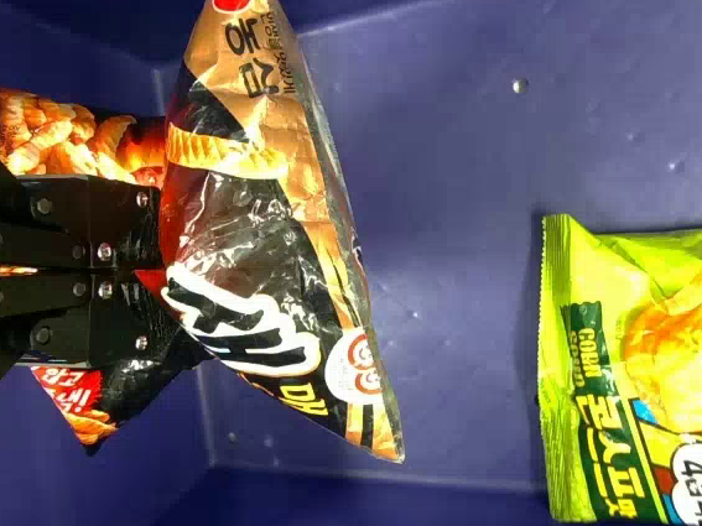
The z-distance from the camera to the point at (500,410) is 8.6in.
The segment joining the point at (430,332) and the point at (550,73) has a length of 4.7in.
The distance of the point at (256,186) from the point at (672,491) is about 7.6in.
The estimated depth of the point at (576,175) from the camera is 7.7in.
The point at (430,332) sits 8.8in from the camera.
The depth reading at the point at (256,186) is 4.2in.
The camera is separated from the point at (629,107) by 7.3in.
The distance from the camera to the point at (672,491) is 7.2in.
